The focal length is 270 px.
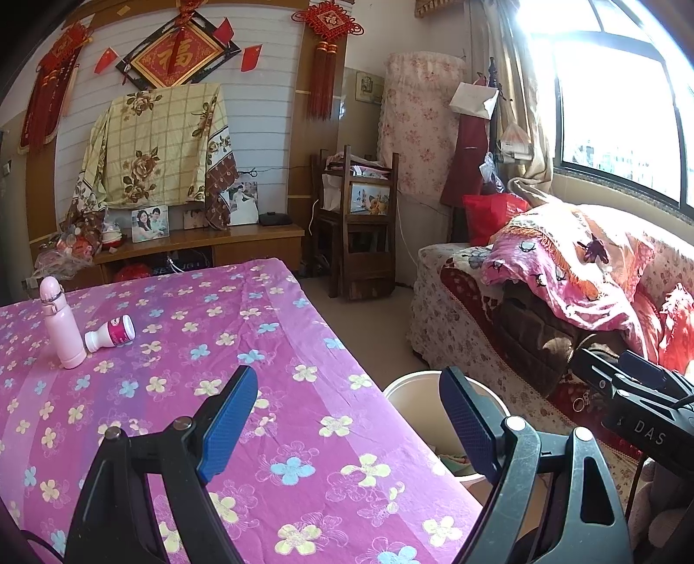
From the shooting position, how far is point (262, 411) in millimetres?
308

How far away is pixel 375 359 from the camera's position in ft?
3.694

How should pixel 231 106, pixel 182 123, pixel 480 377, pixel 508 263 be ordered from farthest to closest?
pixel 231 106 → pixel 182 123 → pixel 480 377 → pixel 508 263

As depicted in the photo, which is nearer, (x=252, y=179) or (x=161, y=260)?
(x=161, y=260)

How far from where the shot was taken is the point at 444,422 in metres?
0.548

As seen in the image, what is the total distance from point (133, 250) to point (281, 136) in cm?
118.0

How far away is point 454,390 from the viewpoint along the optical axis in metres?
0.093

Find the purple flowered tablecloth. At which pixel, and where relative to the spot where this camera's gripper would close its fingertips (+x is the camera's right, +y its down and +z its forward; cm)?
[269, 369], offset (-11.7, 7.3, 25.3)

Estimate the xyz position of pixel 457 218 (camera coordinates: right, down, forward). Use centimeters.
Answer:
(71.3, -51.1, 155.1)

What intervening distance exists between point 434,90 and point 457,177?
0.653 m

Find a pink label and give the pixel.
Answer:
[114, 333]

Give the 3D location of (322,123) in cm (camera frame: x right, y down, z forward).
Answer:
(-16.4, -122.9, 158.1)

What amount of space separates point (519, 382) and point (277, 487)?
0.672 metres

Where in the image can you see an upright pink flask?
(60, 323)

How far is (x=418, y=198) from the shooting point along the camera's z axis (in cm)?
162.1

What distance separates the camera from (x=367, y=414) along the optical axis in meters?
0.321

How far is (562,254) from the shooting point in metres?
0.585

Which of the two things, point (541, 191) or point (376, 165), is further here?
point (376, 165)

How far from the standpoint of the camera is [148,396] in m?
0.287

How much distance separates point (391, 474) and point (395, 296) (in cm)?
152.5
